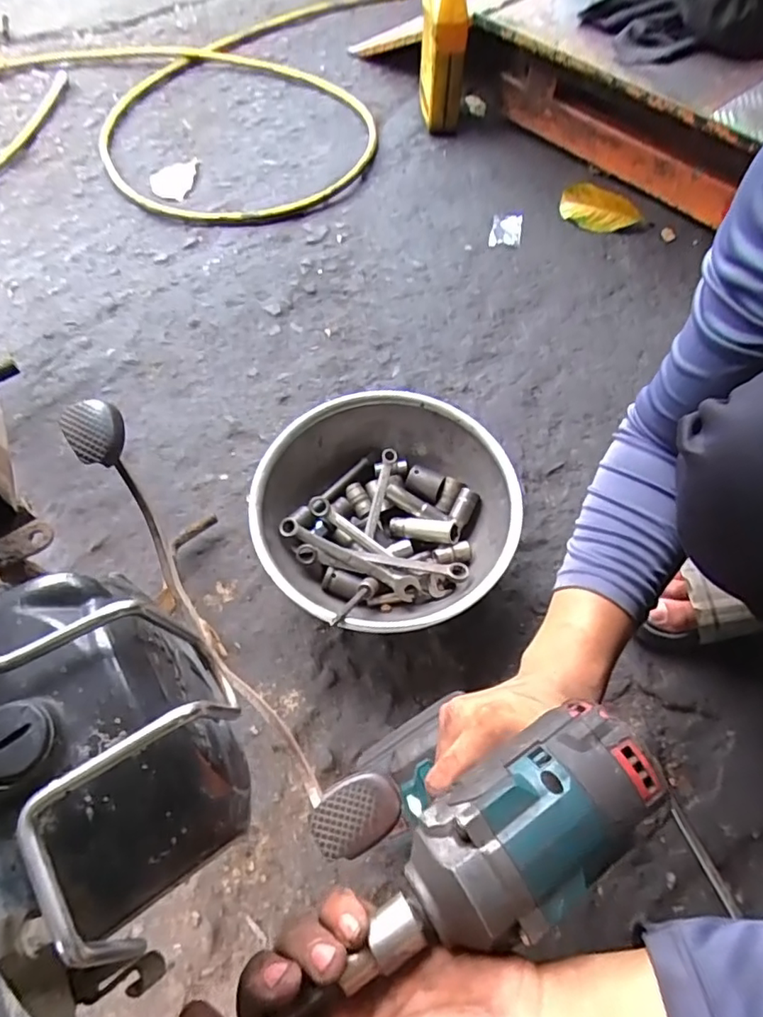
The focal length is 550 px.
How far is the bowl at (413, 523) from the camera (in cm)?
59.3
